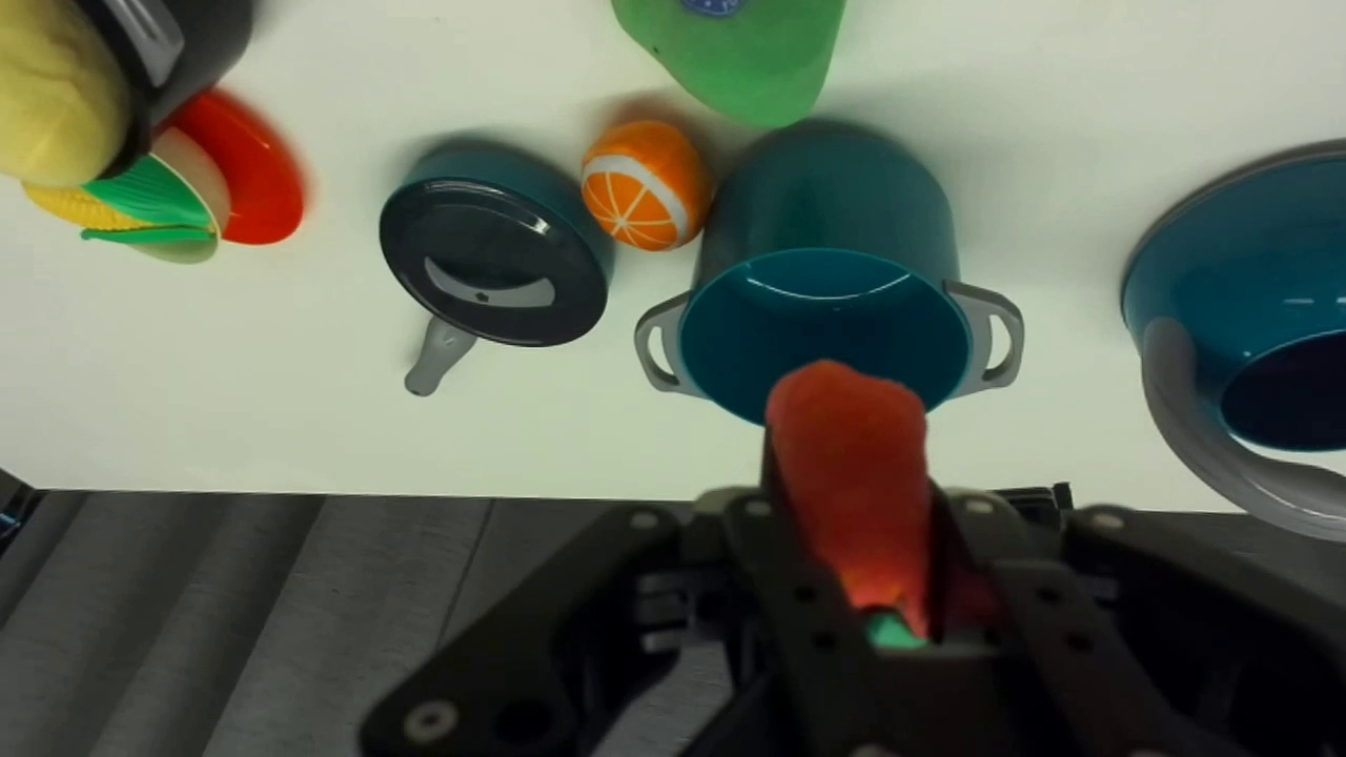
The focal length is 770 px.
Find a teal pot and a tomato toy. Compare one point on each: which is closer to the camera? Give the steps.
Teal pot: at (831, 204), depth ≈ 28.0 cm
Tomato toy: at (847, 462), depth ≈ 13.7 cm
Depths: 13.7 < 28.0
Answer: tomato toy
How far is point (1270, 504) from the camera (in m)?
0.271
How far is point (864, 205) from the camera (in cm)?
28.0
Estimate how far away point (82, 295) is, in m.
0.505
